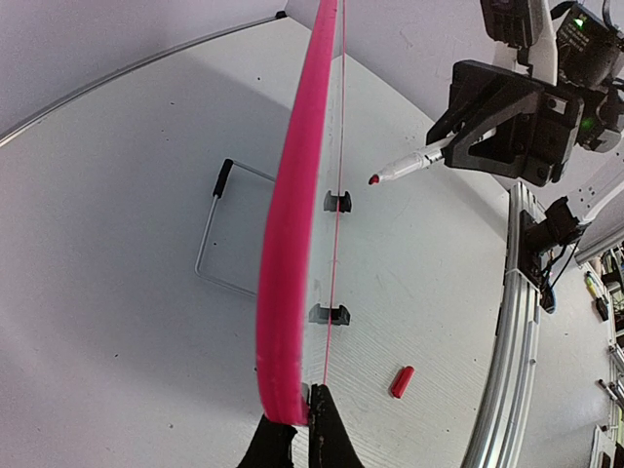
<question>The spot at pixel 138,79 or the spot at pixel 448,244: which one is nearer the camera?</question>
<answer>spot at pixel 138,79</answer>
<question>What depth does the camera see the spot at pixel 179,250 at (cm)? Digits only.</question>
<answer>33.0</answer>
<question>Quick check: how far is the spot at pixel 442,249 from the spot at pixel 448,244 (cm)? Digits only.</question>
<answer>2.0</answer>
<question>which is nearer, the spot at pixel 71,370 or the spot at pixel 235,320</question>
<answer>spot at pixel 71,370</answer>
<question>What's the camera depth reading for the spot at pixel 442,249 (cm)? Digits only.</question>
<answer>49.6</answer>
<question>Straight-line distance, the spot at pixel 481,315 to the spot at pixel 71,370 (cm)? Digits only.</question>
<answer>54.0</answer>
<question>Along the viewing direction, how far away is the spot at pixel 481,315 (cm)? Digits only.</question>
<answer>46.1</answer>
